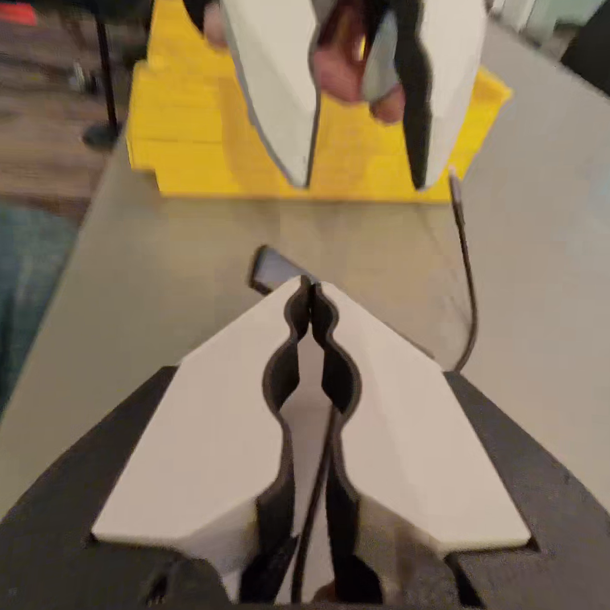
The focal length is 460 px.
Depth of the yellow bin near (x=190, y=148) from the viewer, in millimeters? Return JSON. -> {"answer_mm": 360}
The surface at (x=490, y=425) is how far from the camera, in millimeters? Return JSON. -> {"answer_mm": 81}
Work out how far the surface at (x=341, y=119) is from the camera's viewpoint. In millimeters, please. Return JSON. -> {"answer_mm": 360}
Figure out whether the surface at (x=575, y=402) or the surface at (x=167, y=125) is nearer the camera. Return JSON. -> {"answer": "surface at (x=575, y=402)"}
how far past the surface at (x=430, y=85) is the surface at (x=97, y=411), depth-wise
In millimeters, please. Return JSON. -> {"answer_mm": 94}
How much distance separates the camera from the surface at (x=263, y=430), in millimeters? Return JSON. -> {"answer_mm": 80}
